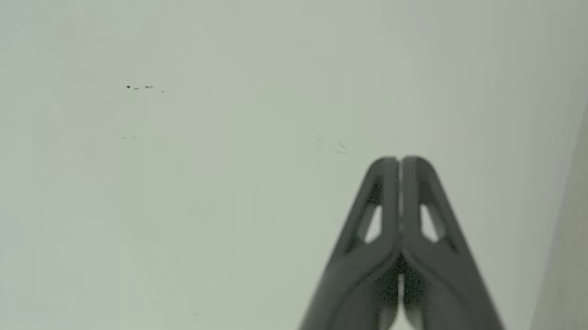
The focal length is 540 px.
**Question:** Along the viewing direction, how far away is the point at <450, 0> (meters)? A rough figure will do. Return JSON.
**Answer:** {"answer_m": 0.49}

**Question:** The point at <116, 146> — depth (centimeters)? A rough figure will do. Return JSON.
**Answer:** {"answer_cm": 64}

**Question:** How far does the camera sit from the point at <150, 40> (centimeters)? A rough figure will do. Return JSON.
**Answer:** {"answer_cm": 56}

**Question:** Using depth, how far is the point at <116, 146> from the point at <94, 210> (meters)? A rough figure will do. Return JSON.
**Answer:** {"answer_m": 0.10}

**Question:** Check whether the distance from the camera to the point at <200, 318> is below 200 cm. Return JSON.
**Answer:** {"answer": true}

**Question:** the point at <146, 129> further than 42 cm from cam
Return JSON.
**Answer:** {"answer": true}

